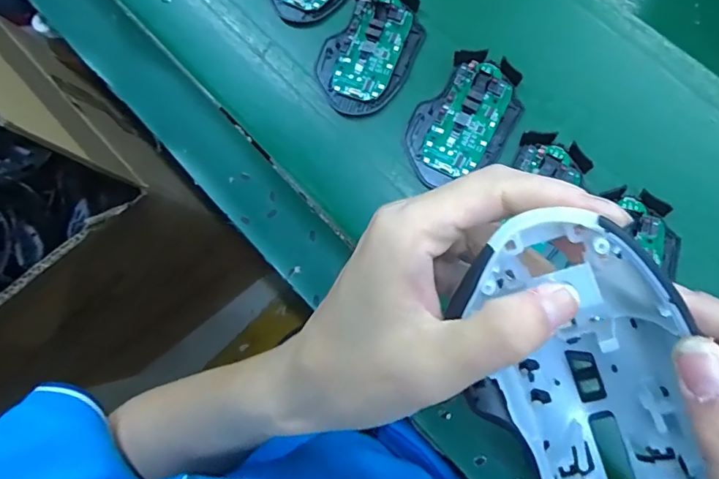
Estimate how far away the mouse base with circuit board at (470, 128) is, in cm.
37.4
